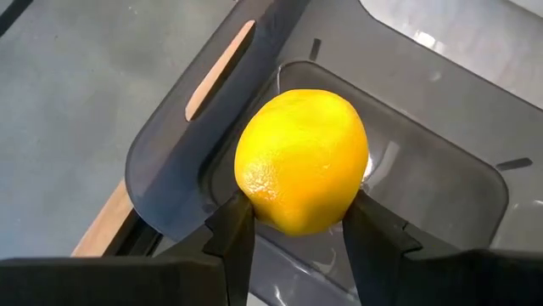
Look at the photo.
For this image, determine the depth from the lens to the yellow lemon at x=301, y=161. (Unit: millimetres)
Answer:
86 millimetres
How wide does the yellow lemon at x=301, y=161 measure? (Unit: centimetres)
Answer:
4.5 centimetres
